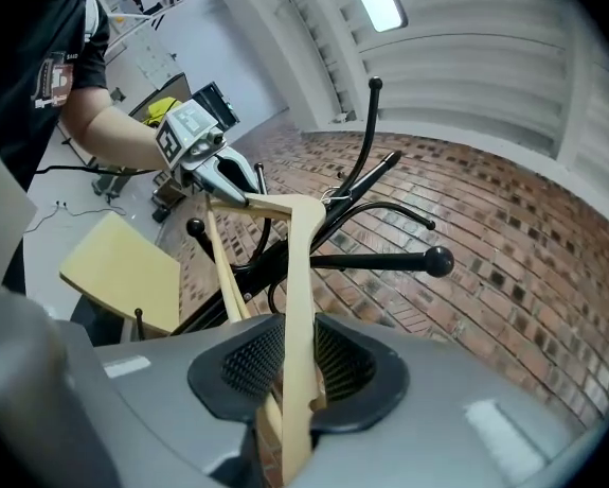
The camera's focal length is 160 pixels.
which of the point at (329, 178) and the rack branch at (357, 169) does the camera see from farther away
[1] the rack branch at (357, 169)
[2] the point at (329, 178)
2
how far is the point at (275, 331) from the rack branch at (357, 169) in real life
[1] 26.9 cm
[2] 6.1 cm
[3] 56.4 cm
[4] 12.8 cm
1
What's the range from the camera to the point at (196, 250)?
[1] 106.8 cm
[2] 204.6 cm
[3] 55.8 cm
1
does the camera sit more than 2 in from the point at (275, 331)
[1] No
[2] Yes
2
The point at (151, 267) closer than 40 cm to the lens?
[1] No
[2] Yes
1
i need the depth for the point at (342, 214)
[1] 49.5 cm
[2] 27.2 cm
2
